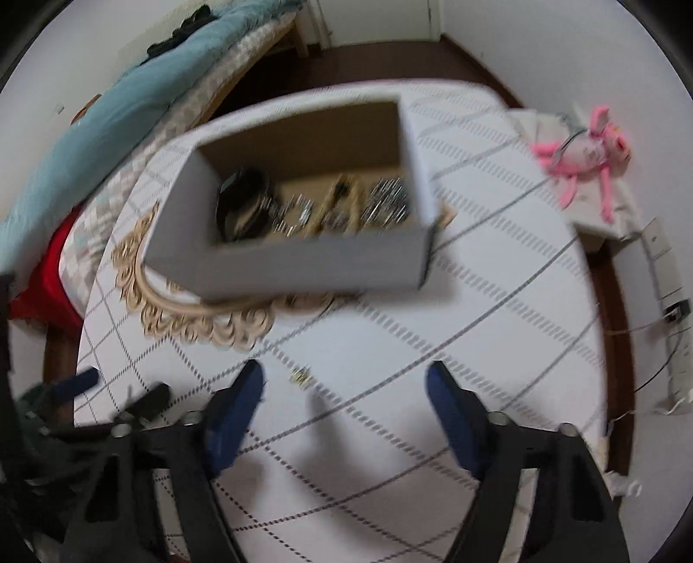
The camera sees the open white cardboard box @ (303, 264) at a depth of 14.1 cm.
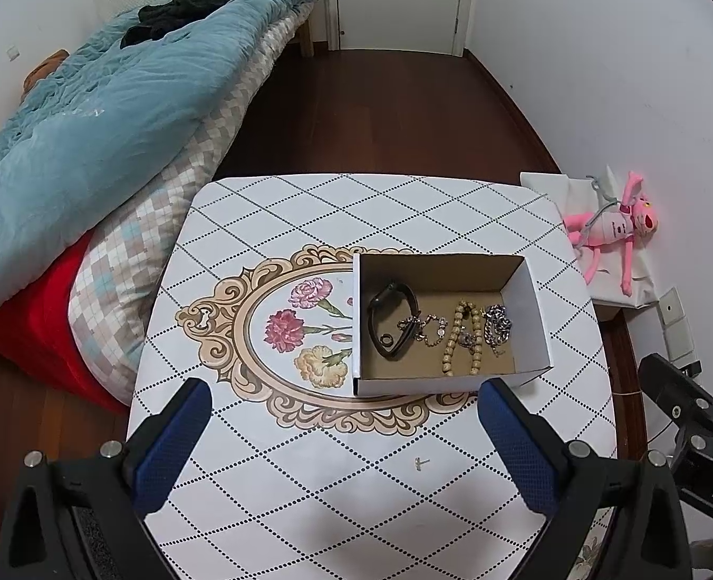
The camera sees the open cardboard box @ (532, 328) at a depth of 27.8 cm.
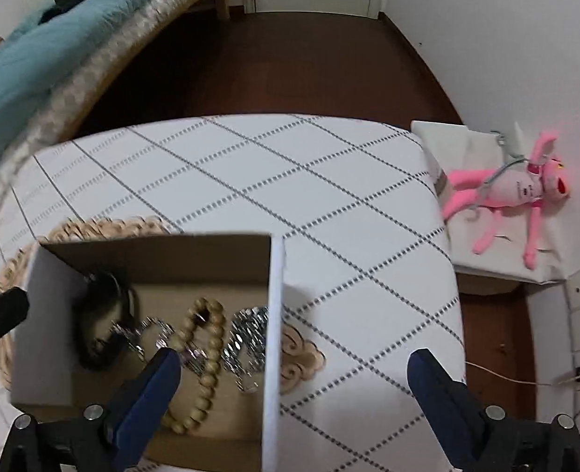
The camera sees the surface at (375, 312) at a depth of 19.6 cm.
